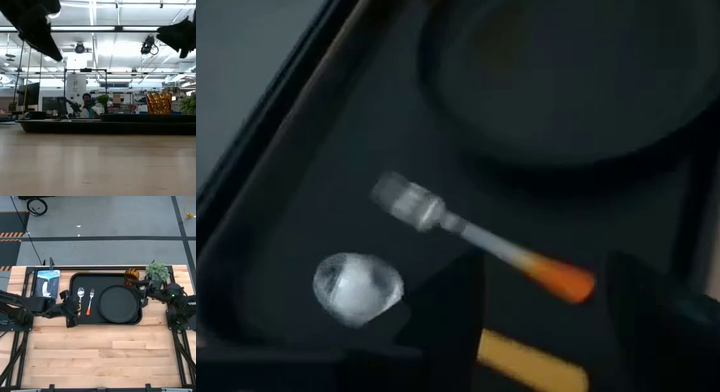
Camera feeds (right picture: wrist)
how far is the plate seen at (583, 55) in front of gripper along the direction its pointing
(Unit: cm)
27.4 cm
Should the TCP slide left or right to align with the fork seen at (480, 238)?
left
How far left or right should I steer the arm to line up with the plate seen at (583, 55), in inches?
1.8 in to the right
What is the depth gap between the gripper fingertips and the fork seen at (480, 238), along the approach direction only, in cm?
17.8 cm
